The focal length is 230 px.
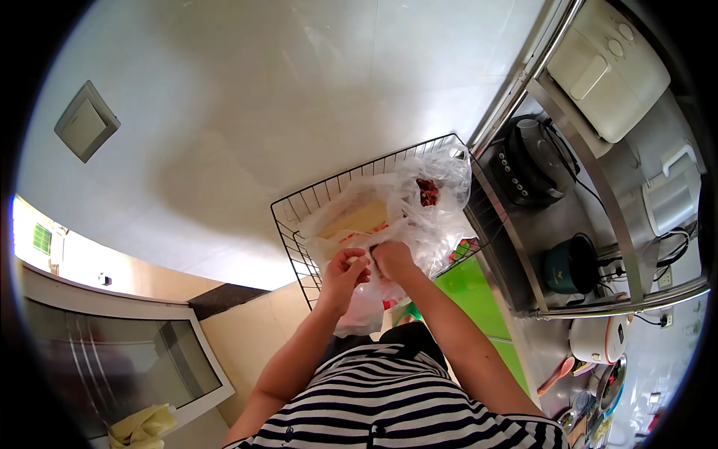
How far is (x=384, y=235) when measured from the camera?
1.641 ft

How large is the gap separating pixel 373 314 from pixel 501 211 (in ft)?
1.469

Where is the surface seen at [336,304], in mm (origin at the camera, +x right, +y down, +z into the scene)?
(-49, 128, 363)

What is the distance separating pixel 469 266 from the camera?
1146 mm

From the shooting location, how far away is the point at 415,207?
0.498 metres

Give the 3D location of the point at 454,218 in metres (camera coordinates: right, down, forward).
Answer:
(0.216, -0.020, 0.537)

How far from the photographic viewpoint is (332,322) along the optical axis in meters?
0.368

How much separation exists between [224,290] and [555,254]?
64.85 inches

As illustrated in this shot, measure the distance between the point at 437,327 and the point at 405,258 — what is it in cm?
16.5

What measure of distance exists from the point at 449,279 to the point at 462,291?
6.99 inches

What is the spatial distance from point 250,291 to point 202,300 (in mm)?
353

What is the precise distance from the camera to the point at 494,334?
1630 millimetres

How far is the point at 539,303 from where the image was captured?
53.0 centimetres

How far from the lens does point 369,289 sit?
484 mm

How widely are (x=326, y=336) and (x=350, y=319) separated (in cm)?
11.4

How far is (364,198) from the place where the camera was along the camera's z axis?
0.560 meters

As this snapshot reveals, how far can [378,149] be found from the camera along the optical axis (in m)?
0.477

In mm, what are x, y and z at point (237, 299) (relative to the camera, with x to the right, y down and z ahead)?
(-814, 463, 1244)
